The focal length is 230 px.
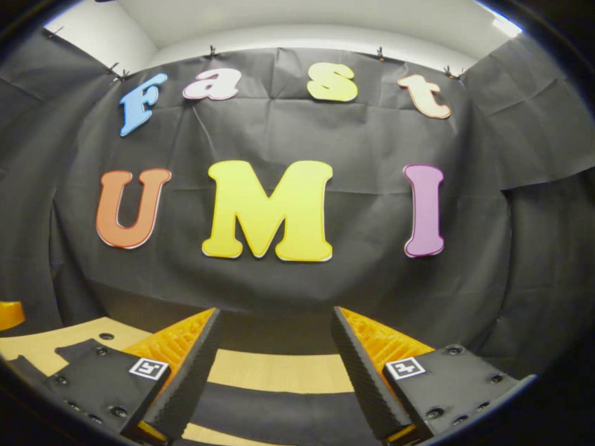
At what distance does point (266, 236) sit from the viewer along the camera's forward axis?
1.918 feet

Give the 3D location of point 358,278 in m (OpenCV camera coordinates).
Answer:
(0.169, 0.173, 0.587)

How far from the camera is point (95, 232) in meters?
0.513

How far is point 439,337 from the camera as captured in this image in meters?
0.597

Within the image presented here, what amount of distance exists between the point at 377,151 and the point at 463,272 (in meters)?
0.559

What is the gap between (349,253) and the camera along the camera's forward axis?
1.940 feet

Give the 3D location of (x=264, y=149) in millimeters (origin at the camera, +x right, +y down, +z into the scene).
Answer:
(-95, -253, 639)

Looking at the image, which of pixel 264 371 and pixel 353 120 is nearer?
pixel 264 371

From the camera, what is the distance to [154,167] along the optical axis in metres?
0.597

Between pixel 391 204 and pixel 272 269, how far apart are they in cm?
39.3

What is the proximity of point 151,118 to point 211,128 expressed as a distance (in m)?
0.287

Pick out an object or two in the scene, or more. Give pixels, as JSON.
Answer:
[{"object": "jeans", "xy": [276, 407]}]

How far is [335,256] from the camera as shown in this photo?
0.588 meters

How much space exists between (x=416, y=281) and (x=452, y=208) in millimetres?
297

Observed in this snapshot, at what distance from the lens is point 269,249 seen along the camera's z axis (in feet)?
1.912

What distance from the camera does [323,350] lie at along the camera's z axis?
604mm
